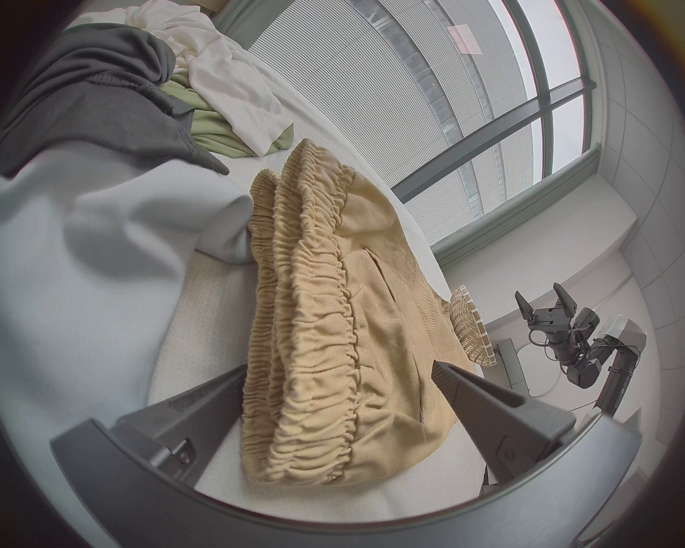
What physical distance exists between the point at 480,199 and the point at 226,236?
193.2cm

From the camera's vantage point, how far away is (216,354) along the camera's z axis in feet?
0.20

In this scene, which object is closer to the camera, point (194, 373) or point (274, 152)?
point (194, 373)

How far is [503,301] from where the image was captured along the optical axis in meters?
1.47

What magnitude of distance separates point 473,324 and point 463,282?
5.411ft

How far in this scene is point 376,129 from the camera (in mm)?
960

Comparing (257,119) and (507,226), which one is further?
(507,226)

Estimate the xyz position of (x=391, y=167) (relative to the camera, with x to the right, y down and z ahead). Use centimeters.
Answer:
(36.4, -77.3, 120.3)

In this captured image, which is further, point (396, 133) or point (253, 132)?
point (396, 133)

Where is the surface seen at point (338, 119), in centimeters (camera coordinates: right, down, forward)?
(-2.0, -90.6, 88.4)

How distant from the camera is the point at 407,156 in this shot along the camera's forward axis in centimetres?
114.3

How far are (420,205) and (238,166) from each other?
151.5 cm

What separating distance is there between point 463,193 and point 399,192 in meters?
0.58

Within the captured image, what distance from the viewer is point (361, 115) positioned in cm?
88.4

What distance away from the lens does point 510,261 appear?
1.49 metres

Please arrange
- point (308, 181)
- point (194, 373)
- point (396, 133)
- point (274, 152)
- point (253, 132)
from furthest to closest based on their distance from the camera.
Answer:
point (396, 133) > point (274, 152) > point (253, 132) > point (308, 181) > point (194, 373)

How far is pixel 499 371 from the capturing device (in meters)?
1.64

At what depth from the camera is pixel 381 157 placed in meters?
1.13

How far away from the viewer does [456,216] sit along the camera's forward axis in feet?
4.87

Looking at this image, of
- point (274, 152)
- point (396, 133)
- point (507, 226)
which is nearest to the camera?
point (274, 152)

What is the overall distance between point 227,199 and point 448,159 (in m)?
1.54

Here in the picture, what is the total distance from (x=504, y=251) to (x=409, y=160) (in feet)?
4.60

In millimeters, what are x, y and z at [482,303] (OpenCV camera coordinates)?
(1447, 297, 1595)
